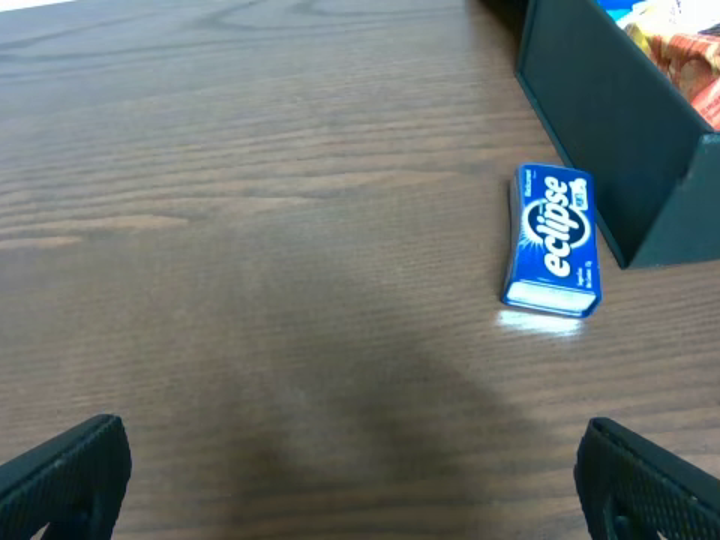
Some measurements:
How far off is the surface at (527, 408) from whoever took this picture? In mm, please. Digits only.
201
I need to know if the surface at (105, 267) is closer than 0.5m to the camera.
Yep.
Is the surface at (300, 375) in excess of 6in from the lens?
Yep.
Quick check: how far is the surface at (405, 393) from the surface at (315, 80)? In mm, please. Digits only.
252
